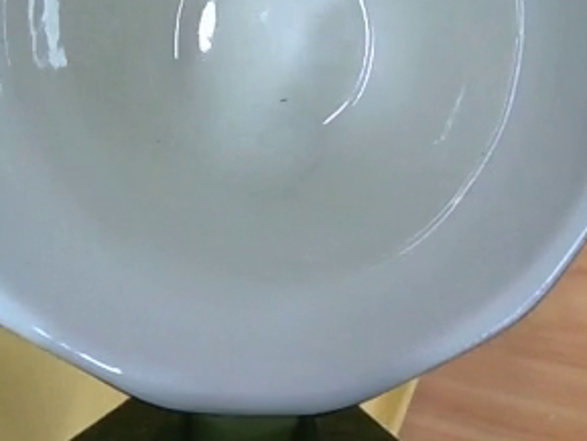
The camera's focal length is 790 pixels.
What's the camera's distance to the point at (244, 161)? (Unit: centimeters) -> approximately 10.6 cm
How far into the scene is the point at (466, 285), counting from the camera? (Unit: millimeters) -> approximately 88 mm
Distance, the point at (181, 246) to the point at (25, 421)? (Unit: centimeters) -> approximately 16.9 cm
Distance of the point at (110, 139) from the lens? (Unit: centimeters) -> approximately 10.2 cm
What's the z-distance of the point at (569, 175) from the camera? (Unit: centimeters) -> approximately 8.7 cm
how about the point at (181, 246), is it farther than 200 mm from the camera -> no
